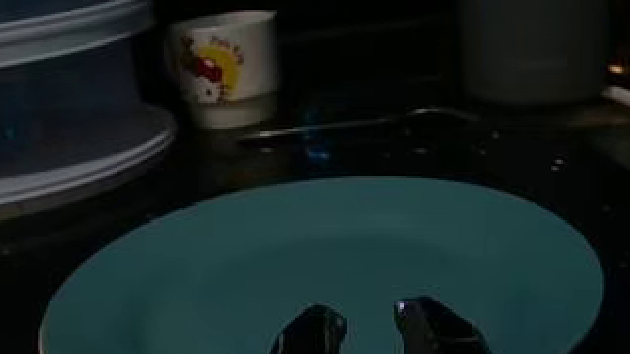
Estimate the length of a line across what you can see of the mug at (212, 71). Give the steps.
True span ≈ 8.1 cm
Opposite edges: (174, 74), (277, 66)
Span in pixels = sqrt((277 - 174)^2 + (74 - 66)^2) = 103 px
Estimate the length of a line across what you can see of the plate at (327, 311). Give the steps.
True span ≈ 21.4 cm
Opposite edges: (44, 323), (600, 301)
Span in pixels = sqrt((600 - 44)^2 + (323 - 301)^2) = 556 px
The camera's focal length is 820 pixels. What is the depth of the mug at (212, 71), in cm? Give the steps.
Distance from the camera = focal length * true span / span in pixels = 820 * 8.1 / 103 = 64.5 cm
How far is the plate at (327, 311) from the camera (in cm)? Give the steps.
Distance from the camera = focal length * true span / span in pixels = 820 * 21.4 / 556 = 31.6 cm
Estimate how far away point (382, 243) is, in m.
0.399
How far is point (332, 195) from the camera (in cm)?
43.6
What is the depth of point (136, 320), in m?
0.340
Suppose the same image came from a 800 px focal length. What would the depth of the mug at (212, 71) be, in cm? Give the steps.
Distance from the camera = focal length * true span / span in pixels = 800 * 8.1 / 103 = 62.9 cm
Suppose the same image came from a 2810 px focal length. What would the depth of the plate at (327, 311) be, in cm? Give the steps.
Distance from the camera = focal length * true span / span in pixels = 2810 * 21.4 / 556 = 108.2 cm
